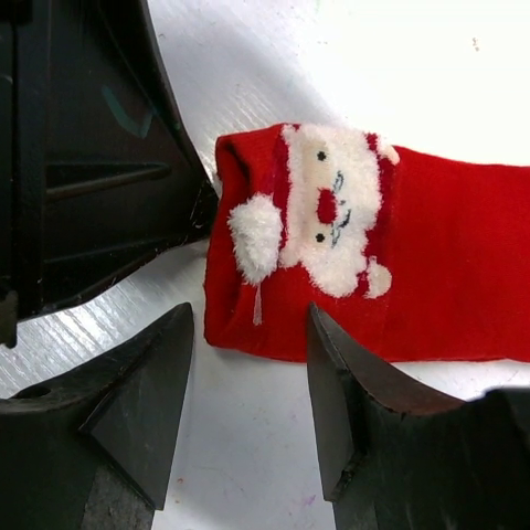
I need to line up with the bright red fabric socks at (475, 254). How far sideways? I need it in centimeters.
8.2 centimeters right

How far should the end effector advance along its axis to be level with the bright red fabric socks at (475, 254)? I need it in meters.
0.022 meters

